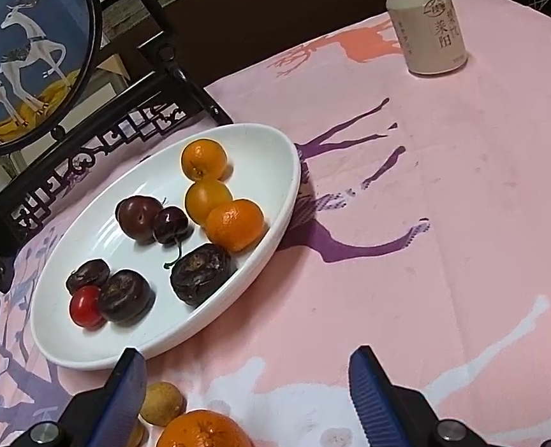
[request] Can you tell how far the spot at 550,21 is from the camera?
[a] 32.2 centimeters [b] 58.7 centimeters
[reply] a
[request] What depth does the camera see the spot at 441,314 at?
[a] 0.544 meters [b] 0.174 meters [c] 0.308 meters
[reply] b
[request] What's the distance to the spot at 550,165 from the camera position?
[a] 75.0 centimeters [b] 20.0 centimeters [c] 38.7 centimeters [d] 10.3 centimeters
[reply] b
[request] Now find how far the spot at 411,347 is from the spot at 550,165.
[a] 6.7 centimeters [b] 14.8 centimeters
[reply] b
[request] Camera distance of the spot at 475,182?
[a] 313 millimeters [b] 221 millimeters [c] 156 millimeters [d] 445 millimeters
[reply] b
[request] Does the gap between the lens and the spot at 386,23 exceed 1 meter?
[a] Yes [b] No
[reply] b
